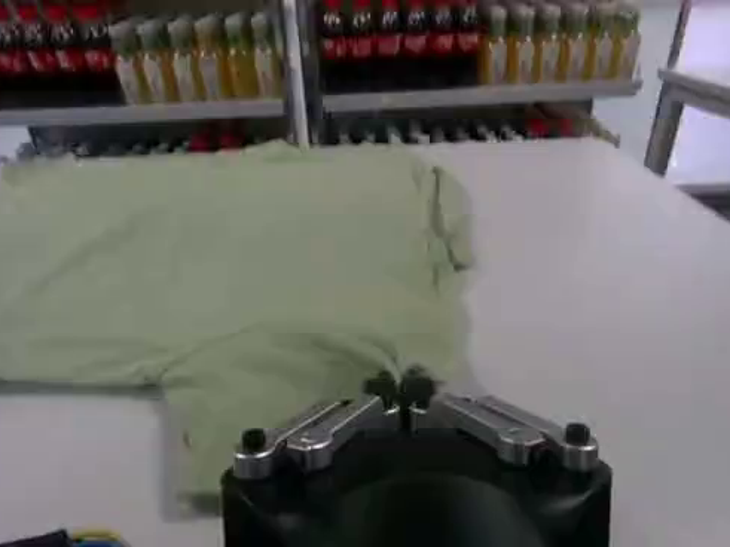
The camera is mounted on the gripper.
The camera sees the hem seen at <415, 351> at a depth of 31.7cm.
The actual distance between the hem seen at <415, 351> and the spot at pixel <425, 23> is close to 121.4cm.
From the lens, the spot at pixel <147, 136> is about 162.0cm away.
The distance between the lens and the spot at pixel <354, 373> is 29.0cm.
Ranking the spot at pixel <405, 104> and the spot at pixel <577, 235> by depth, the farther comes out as the spot at pixel <405, 104>.
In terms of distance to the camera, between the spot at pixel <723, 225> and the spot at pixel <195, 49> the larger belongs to the spot at pixel <195, 49>.
